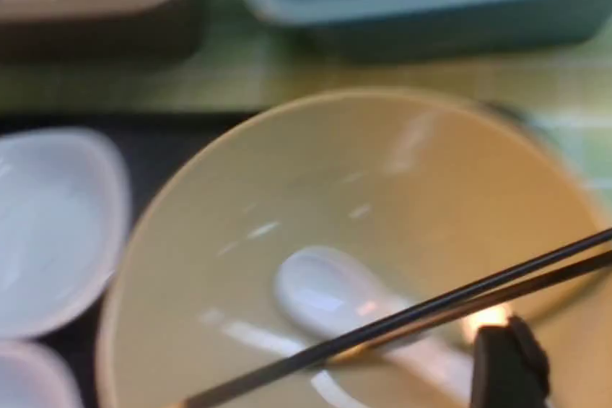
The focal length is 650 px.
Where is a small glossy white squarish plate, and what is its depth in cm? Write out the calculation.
Pixel: (22, 219)
Endpoints: (12, 134), (21, 337)
Size in pixels = sqrt((21 - 12)^2 + (337 - 134)^2) = 203 px
Physical size: about 12.2 cm
Distance from the camera = focal length * physical size / size in pixels = 650 * 12.2 / 203 = 39.1 cm
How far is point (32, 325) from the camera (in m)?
0.36
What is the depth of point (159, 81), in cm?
42.2
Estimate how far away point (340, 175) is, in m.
0.33
